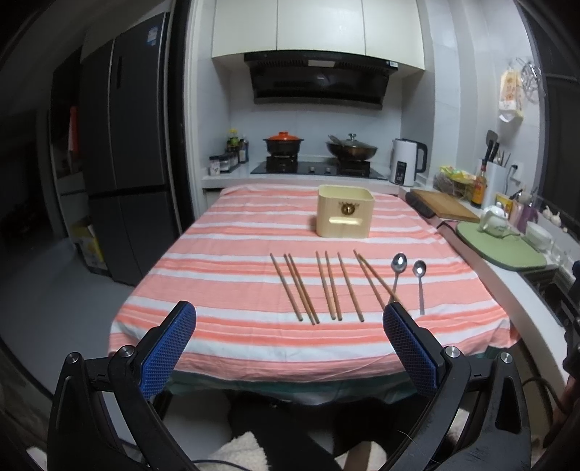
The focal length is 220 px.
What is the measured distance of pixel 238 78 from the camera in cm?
128.7

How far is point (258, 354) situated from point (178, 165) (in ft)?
3.290

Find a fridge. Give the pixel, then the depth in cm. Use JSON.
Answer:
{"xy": [123, 152], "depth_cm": 97.1}

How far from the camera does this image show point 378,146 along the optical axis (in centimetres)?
146.0

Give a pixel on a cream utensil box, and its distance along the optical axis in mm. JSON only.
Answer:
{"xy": [344, 216], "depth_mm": 612}

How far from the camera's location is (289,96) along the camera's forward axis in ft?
4.163

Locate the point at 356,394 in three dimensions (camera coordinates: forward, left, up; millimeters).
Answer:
(325, -125, -282)

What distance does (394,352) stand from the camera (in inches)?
11.58

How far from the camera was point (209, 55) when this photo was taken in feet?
2.919

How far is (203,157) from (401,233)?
101.7 cm

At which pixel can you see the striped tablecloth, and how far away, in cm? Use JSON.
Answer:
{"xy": [225, 275], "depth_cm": 48.5}

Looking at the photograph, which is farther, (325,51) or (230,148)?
(230,148)

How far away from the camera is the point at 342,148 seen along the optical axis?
1.146 metres

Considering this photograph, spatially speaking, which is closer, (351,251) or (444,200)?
(351,251)

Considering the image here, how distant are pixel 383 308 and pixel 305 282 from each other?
17.3cm

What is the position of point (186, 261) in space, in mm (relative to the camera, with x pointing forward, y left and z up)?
(530, 260, -54)

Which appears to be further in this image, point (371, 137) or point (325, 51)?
point (371, 137)

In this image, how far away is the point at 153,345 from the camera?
0.068 meters

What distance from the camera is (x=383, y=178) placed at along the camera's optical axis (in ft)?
3.673

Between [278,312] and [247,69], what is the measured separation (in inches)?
64.17
